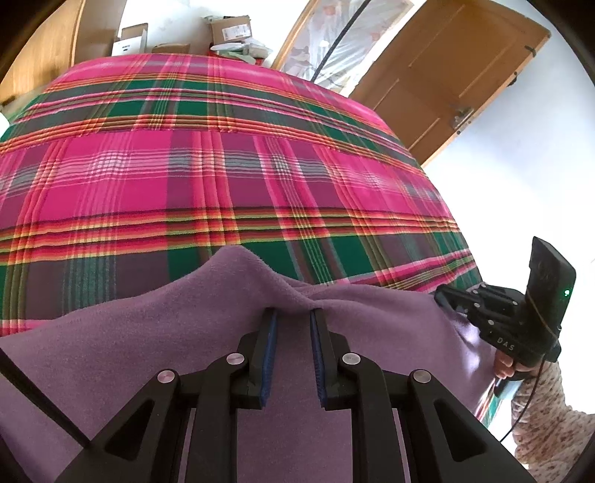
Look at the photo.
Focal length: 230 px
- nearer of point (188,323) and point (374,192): Point (188,323).
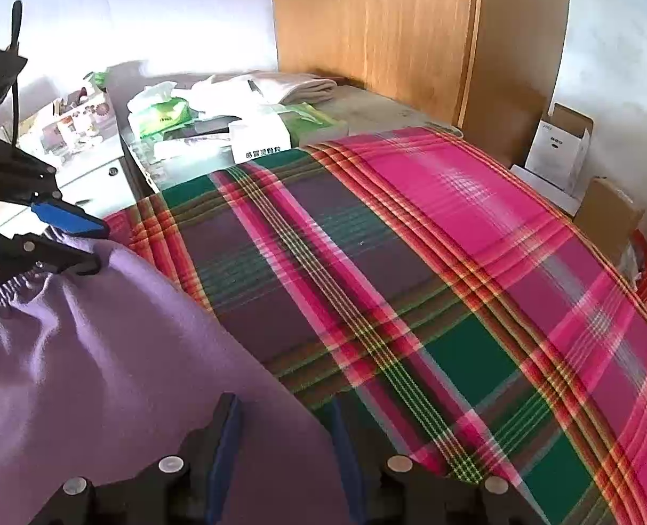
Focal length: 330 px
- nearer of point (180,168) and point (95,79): Point (180,168).
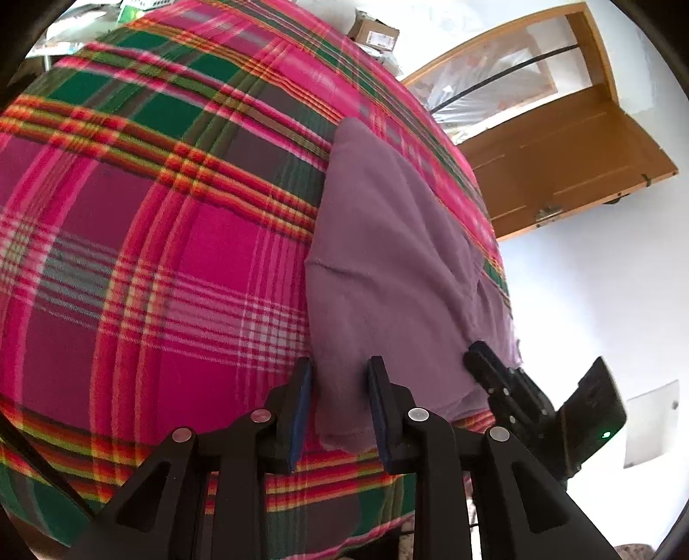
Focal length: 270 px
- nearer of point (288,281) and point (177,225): Point (177,225).
